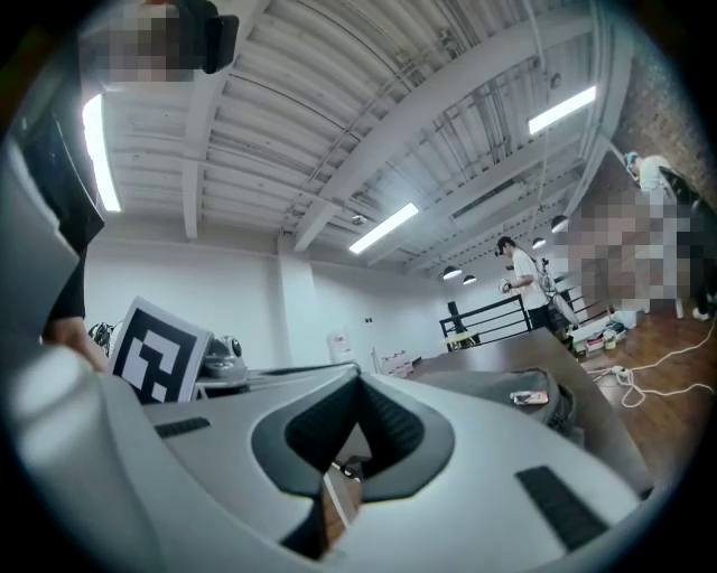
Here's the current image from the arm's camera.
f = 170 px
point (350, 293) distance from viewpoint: 361 cm
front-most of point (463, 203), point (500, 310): Point (463, 203)
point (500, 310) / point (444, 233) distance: 285 cm
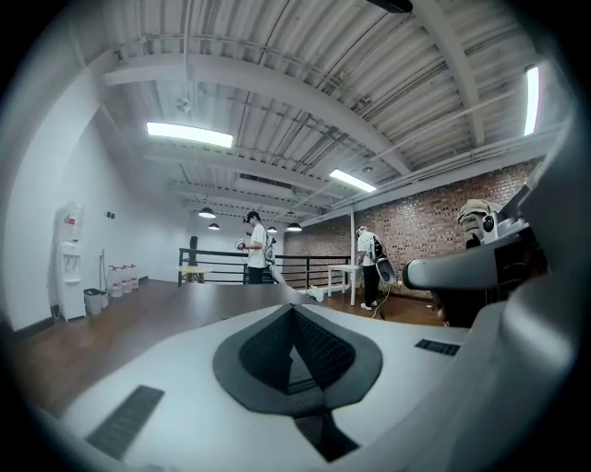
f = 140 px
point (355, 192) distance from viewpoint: 429 cm
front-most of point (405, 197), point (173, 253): Point (405, 197)
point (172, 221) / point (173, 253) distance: 118 cm
